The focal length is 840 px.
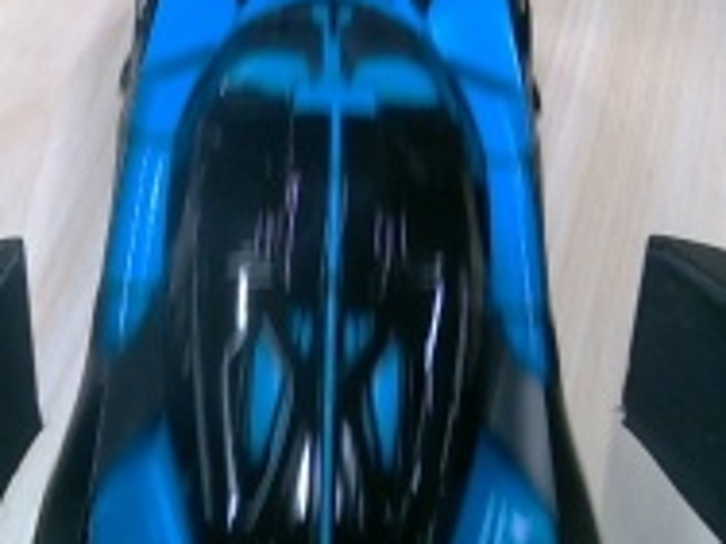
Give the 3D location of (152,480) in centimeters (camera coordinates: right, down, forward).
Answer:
(-2.4, 2.4, 9.5)

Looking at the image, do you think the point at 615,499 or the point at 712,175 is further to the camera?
the point at 712,175

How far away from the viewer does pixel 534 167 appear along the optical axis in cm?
13.1

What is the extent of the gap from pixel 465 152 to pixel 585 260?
0.133 feet

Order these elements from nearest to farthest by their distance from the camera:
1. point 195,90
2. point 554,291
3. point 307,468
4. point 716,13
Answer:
point 307,468, point 195,90, point 554,291, point 716,13

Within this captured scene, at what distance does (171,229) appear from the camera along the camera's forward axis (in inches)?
4.44

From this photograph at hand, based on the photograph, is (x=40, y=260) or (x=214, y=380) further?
(x=40, y=260)

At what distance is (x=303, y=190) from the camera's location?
113 millimetres

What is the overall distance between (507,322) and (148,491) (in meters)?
0.05

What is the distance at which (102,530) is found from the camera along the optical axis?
0.09m

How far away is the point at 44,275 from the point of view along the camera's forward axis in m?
0.14

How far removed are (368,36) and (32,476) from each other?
8.3 centimetres

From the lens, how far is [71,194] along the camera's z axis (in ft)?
0.48

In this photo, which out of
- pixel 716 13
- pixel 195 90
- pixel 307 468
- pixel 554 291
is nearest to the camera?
pixel 307 468

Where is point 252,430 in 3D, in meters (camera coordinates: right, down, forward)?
(-0.013, 0.018, 0.098)

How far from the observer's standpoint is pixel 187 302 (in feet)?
0.35

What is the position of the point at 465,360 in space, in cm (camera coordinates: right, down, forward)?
(1.2, 1.1, 10.7)

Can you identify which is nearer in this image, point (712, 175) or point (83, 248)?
point (83, 248)

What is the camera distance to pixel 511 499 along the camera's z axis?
10.2 cm

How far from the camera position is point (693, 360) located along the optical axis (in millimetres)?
84

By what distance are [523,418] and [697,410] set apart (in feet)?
0.09

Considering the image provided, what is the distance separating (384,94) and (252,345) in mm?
44
